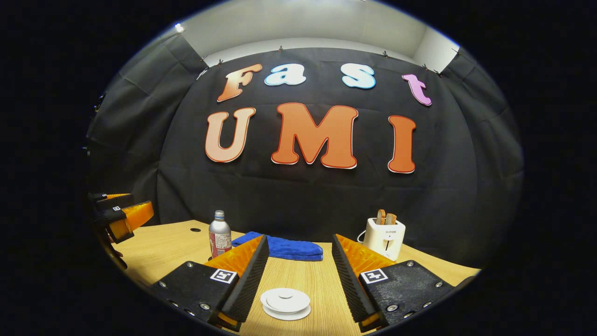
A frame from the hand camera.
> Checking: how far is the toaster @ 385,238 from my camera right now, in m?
Its depth is about 0.358 meters.
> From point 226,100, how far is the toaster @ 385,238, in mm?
995 millimeters or so.
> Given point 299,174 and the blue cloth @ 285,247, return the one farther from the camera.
The farther one is point 299,174.
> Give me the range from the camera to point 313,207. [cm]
It's about 59.4 centimeters away.
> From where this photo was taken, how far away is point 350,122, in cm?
Around 57.1 centimeters.
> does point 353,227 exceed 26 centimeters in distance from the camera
Yes
